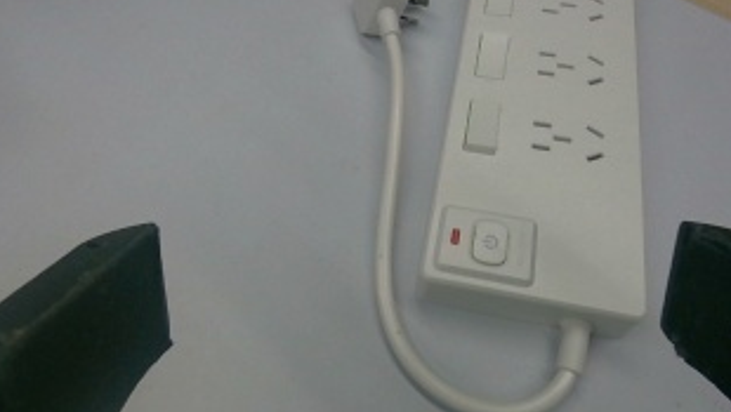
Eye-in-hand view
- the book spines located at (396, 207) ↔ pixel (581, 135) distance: not in frame
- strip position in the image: (543, 125)
